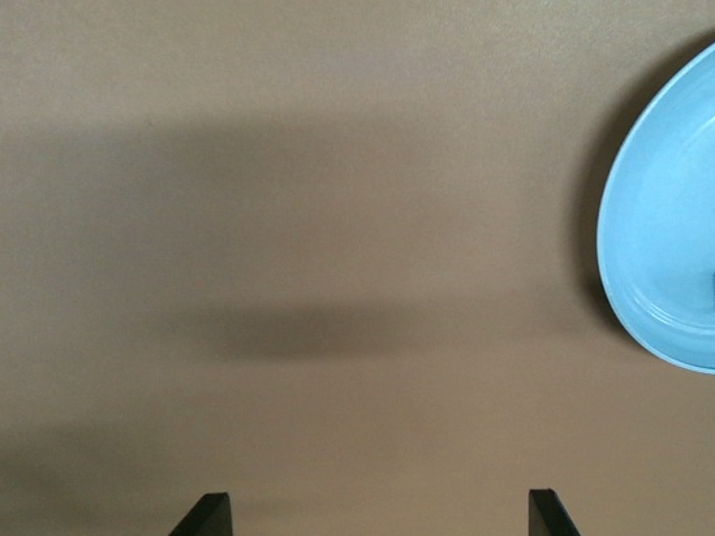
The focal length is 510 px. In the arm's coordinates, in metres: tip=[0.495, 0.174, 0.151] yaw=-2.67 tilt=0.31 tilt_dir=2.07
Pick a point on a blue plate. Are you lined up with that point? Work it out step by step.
Blue plate: at (714, 227)
Spot straight below the gripper: (390, 309)
Gap right in the picture ≈ 0.186 m
Gap up in the picture ≈ 0.048 m
Picture right, in the arm's axes = (cos(yaw), sin(yaw)) = (cos(-2.67), sin(-2.67)) = (-0.891, -0.454)
Picture up, in the arm's axes = (-sin(yaw), cos(yaw)) = (0.454, -0.891)
Move = gap right × picture right + gap up × picture up = 0.186 × (-0.891, -0.454) + 0.048 × (0.454, -0.891) = (-0.144, -0.127) m
Goal = tip + move = (0.495, 0.174) + (-0.144, -0.127) = (0.351, 0.047) m
Distance to move = √((-0.144)² + (-0.127)²) = 0.192 m
Lined up (within 0.02 m)? 0.192 ≥ 0.02, so no
